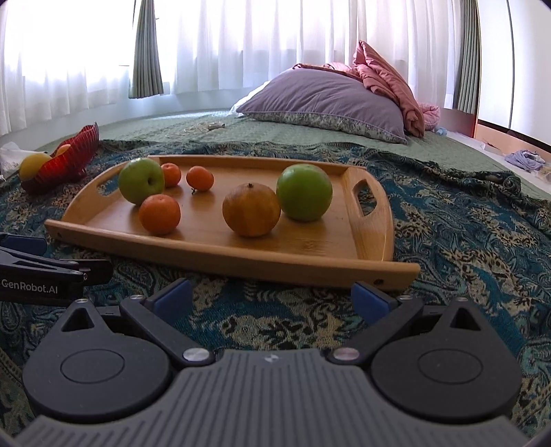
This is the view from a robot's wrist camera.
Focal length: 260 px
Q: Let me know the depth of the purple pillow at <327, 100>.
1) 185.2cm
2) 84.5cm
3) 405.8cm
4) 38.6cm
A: 2)
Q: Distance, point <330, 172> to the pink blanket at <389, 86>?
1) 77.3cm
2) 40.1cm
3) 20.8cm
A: 1)
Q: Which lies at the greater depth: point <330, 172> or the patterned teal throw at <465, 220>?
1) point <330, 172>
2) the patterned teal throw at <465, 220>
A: 1)
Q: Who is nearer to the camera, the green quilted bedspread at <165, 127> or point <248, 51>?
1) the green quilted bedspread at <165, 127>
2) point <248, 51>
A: 1)
